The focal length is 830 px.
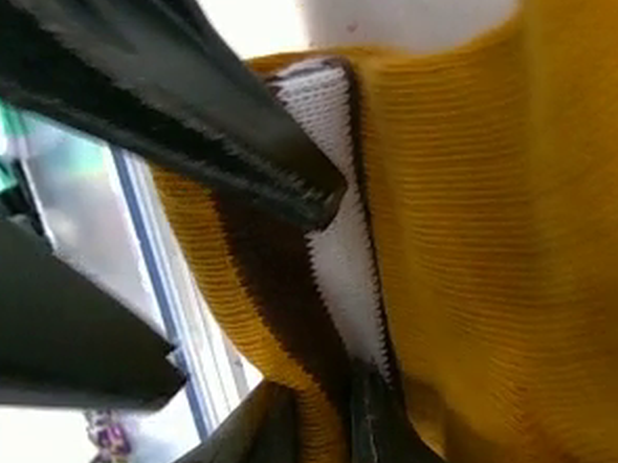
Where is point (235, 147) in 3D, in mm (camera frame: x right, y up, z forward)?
(-9, 10, 101)

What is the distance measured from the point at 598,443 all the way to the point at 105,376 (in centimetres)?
6.9

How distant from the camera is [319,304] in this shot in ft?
0.444

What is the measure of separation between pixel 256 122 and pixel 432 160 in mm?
23

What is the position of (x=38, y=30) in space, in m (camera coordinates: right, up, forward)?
(-0.026, 0.019, 0.082)

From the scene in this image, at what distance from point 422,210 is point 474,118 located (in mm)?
16

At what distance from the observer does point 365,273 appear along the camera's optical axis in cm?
13.3

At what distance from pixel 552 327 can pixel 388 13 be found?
0.185 feet

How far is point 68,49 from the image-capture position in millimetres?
85

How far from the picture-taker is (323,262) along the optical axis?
0.134 meters

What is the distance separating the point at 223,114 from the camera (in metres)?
0.098

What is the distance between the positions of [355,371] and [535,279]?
0.051m

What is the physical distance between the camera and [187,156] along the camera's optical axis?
3.89 inches

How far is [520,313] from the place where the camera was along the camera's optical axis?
9.8 cm

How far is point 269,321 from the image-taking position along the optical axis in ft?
0.421

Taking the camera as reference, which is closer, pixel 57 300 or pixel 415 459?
pixel 415 459

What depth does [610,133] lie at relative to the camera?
0.073 metres

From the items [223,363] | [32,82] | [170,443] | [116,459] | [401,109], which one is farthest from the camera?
[116,459]

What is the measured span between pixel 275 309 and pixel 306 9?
2.20 inches

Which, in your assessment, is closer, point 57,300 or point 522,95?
point 522,95

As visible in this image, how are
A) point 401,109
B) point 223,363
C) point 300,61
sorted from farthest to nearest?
point 223,363 > point 300,61 > point 401,109

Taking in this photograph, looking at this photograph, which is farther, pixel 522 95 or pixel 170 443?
pixel 170 443

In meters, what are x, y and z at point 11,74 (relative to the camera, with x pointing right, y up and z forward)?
(-0.029, 0.015, 0.084)
